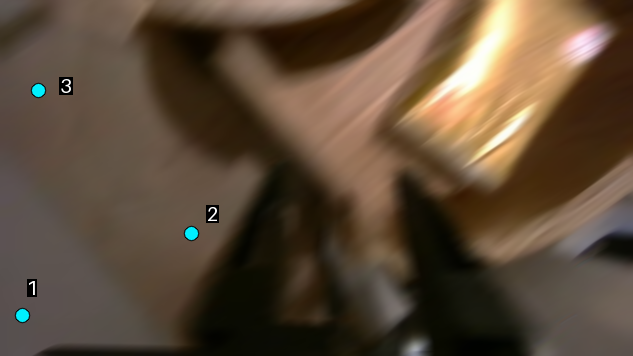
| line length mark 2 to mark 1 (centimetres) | 34.3 |
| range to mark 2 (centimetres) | 83.0 |
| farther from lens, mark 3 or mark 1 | mark 3 |
